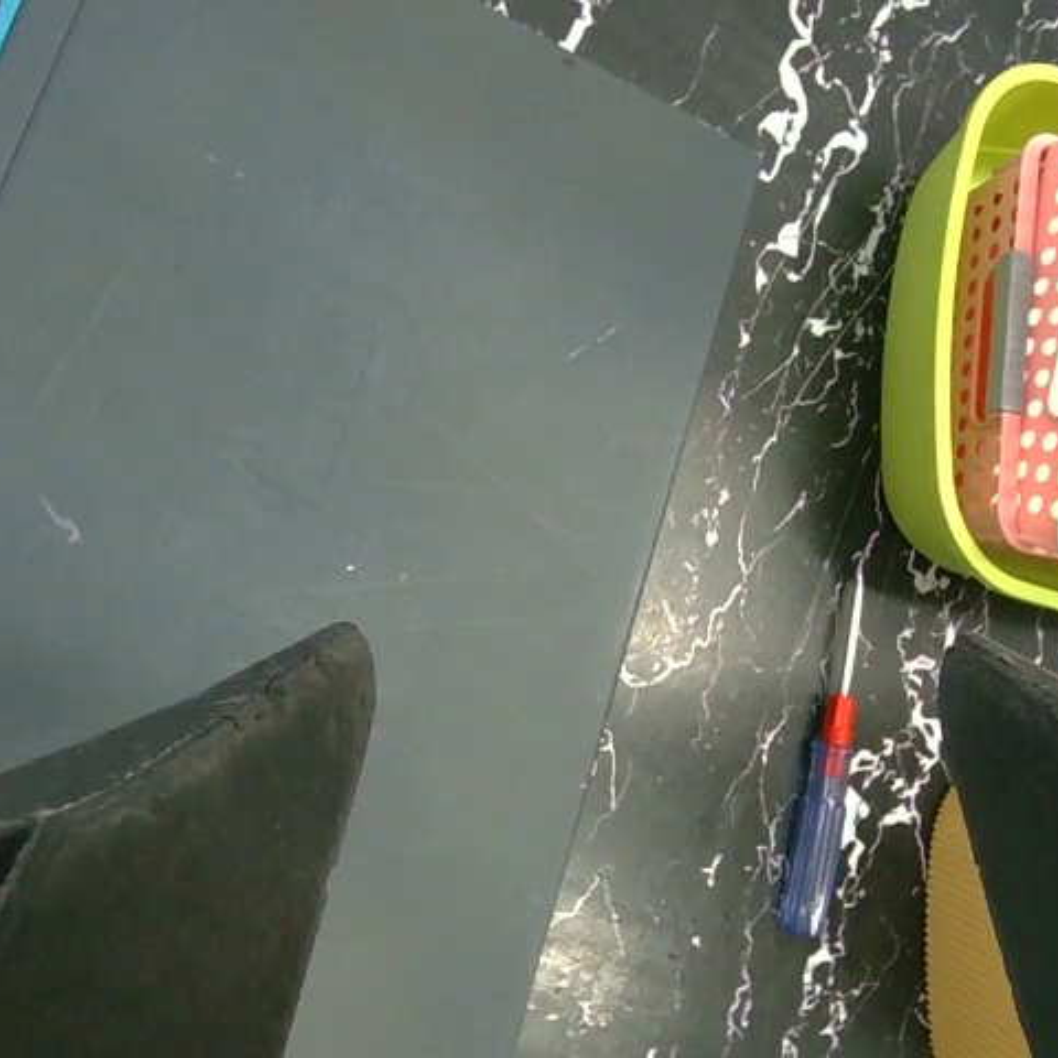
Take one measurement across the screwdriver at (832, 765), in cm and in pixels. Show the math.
Real span ≈ 15.7 cm
Opposite edges: (799, 936), (859, 631)
Span in the image = √((859 − 799)² + (936 − 631)²) = 311 px
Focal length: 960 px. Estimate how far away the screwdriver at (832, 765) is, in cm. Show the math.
Distance = focal length × real span / span in the image = 960 × 15.7 / 311 = 48.5 cm
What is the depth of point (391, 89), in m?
0.378
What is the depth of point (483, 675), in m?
0.383
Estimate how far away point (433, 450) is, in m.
0.379
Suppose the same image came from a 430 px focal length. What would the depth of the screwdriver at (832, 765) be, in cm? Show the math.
Distance = focal length × real span / span in the image = 430 × 15.7 / 311 = 21.7 cm
